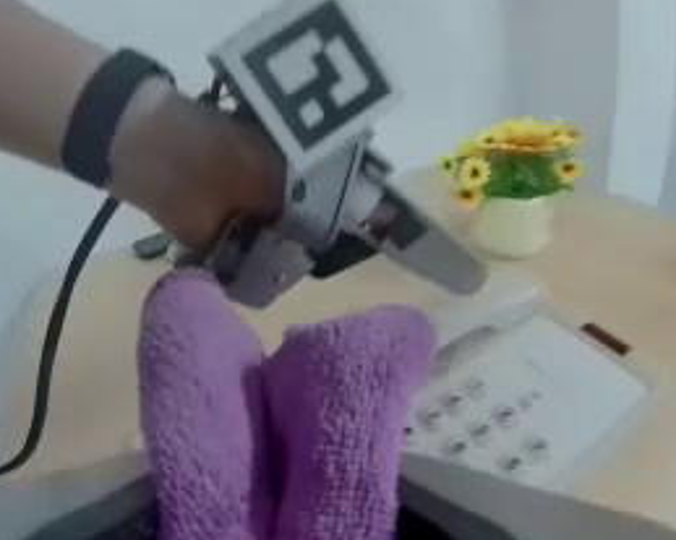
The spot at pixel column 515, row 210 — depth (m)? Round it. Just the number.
0.49

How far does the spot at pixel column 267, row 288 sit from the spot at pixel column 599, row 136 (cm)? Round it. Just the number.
113

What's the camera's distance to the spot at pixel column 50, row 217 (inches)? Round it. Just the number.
23

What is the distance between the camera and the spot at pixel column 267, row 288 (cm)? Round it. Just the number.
21

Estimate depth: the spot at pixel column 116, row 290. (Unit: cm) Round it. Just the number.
50

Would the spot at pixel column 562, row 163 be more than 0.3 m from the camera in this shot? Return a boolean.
true

